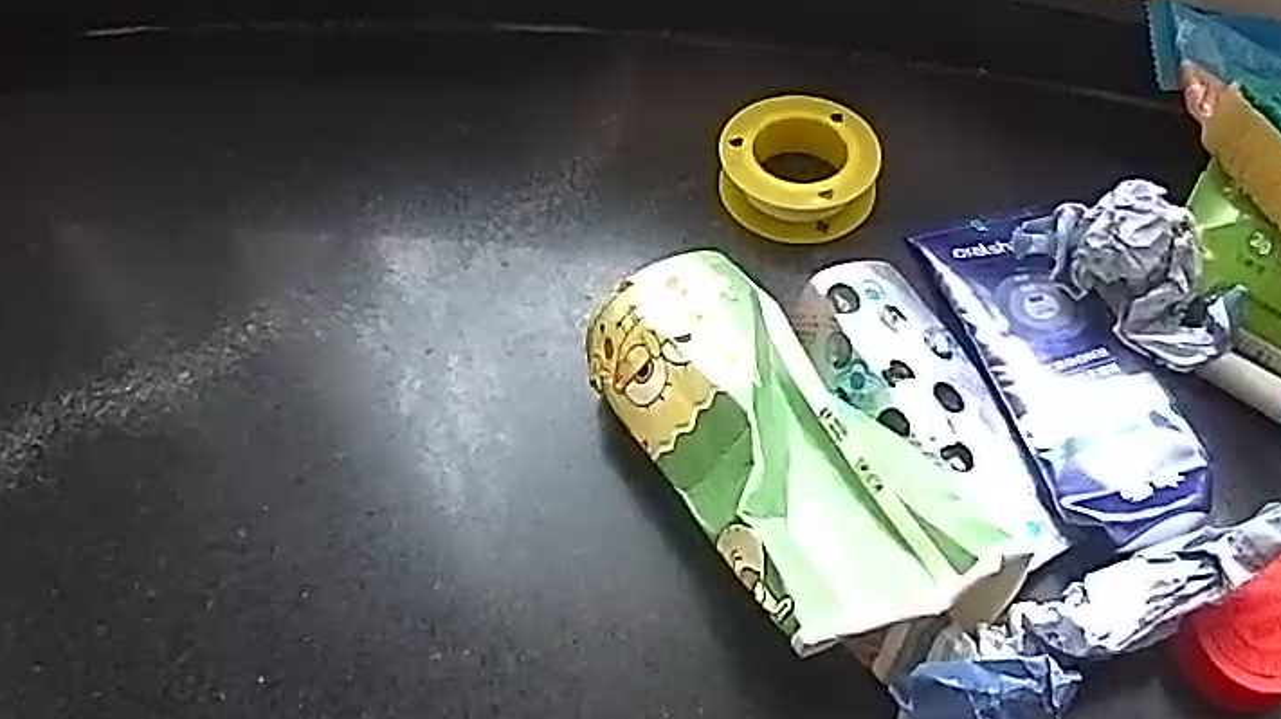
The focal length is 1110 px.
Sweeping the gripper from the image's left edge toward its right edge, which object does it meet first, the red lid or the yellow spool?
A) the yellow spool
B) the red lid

A) the yellow spool

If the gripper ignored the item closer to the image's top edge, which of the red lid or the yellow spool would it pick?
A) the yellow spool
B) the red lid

B) the red lid

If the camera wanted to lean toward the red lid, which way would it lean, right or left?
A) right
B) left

A) right

